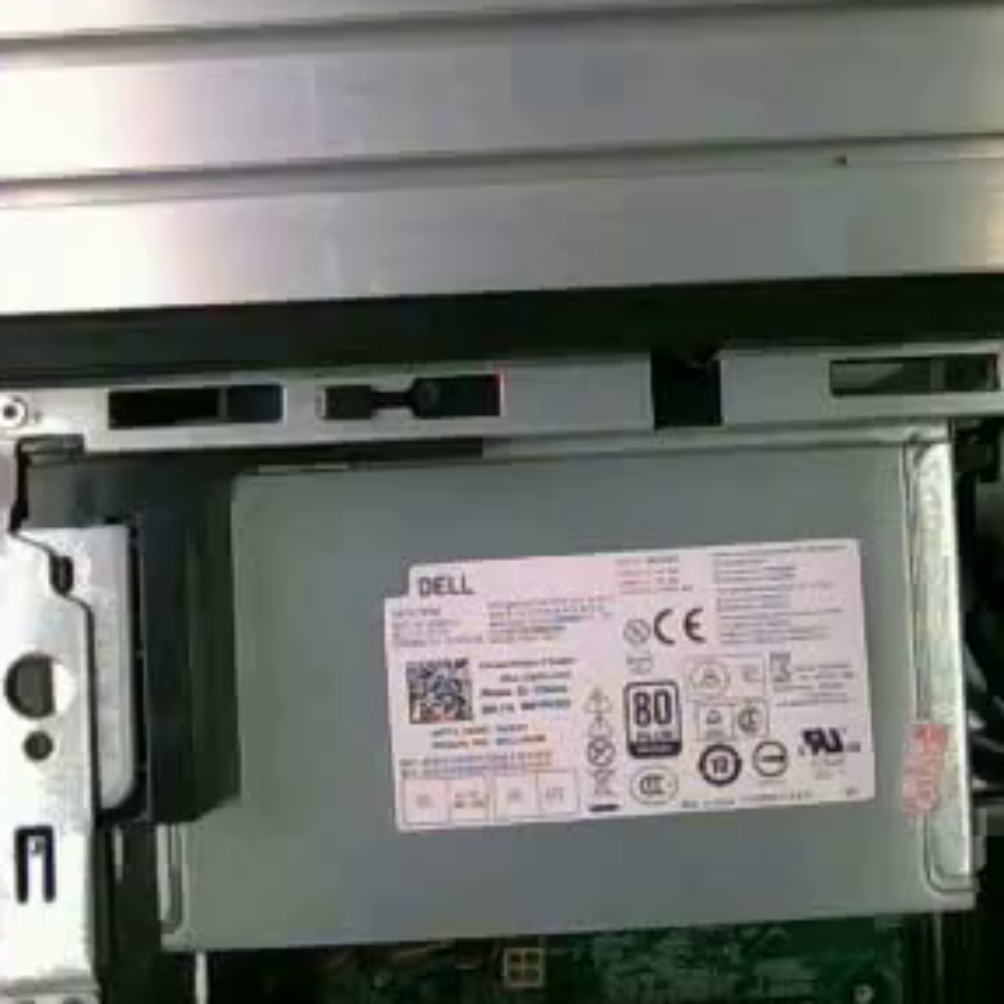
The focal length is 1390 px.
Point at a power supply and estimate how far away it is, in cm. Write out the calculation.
Location: (571, 697)
Endpoints: (235, 705), (955, 669)
Apparent span = √((955 - 235)² + (705 - 669)²) = 721 px
Physical span ≈ 11.6 cm
Depth = focal length · physical span / apparent span = 1390 · 11.6 / 721 = 22.4 cm
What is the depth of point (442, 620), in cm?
22.3
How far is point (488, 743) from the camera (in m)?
0.222
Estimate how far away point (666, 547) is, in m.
0.224
